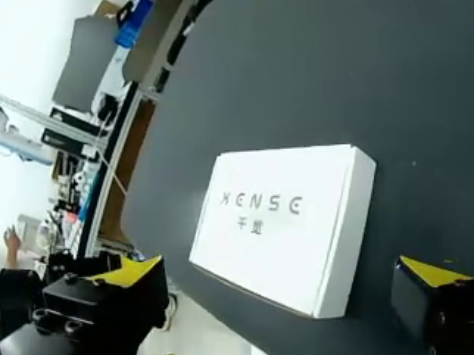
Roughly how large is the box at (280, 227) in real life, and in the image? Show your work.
True span: about 13.5 cm
Endpoints: (263, 298), (301, 148)
Span in the image = sqrt((301 - 263)^2 + (298 - 148)^2) = 155 px
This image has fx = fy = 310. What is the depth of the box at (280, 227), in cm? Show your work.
Depth = focal length * true span / span in the image = 310 * 13.5 / 155 = 27.0 cm
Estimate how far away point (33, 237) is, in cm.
238.3
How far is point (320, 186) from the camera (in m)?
0.248
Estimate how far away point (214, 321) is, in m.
1.441
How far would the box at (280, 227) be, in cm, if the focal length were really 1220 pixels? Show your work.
Depth = focal length * true span / span in the image = 1220 * 13.5 / 155 = 106.3 cm
